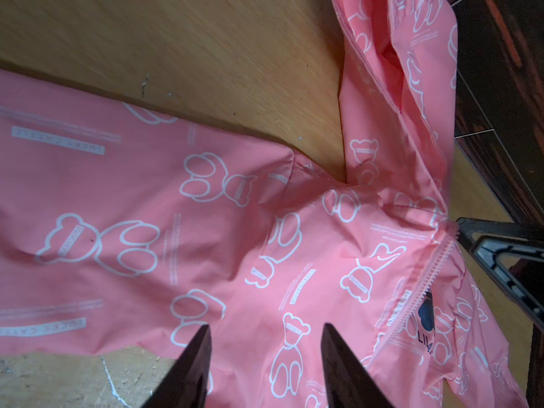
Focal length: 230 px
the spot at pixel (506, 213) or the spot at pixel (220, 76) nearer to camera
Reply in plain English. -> From the camera's viewpoint, the closer of the spot at pixel (506, 213) and the spot at pixel (220, 76) is the spot at pixel (220, 76).
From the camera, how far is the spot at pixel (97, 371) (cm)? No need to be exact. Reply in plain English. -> The picture puts the spot at pixel (97, 371) at a depth of 15 cm.
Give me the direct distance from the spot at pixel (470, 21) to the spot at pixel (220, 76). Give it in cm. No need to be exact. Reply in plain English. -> The segment joining the spot at pixel (470, 21) and the spot at pixel (220, 76) has a length of 34 cm.
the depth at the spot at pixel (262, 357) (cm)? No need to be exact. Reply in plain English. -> From where the picture was taken, the spot at pixel (262, 357) is about 19 cm away.
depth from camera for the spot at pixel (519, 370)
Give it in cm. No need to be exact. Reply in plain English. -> The camera depth at the spot at pixel (519, 370) is 53 cm.
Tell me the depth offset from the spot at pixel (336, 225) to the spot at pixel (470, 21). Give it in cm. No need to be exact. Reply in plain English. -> Behind the spot at pixel (336, 225), at a greater camera distance, sits the spot at pixel (470, 21), by 12 cm.
